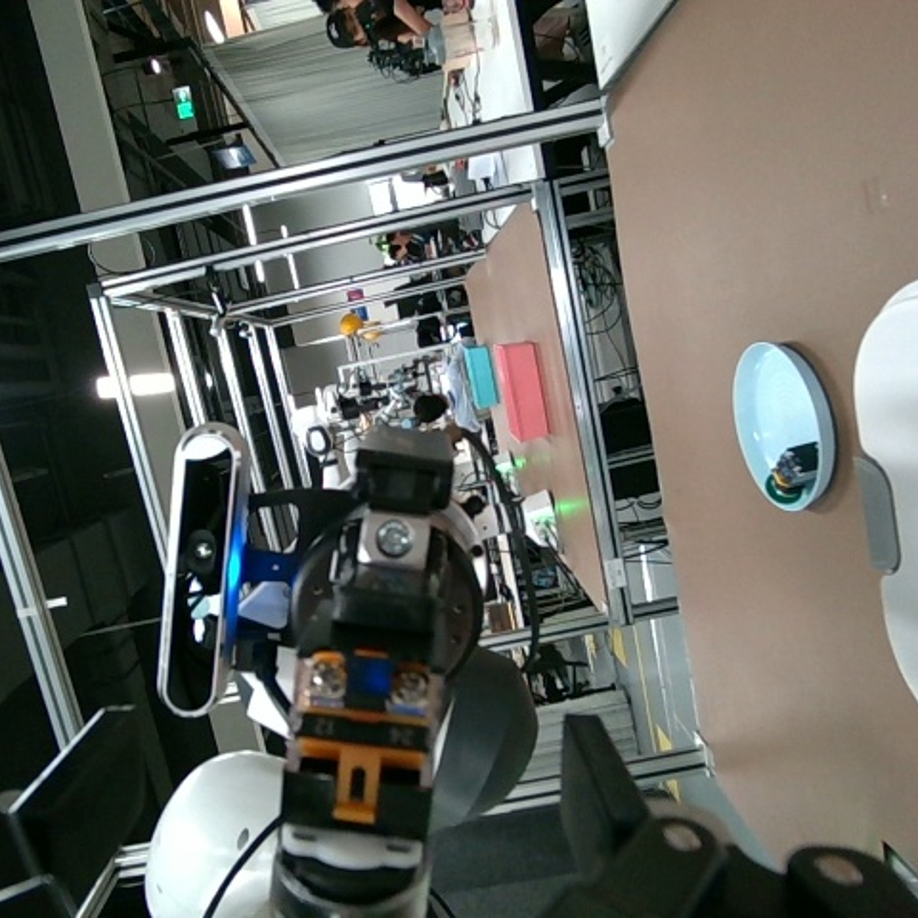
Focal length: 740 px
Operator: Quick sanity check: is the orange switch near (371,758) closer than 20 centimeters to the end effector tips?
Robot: Yes
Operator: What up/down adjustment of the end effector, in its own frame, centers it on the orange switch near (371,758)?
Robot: 4.5 centimeters down
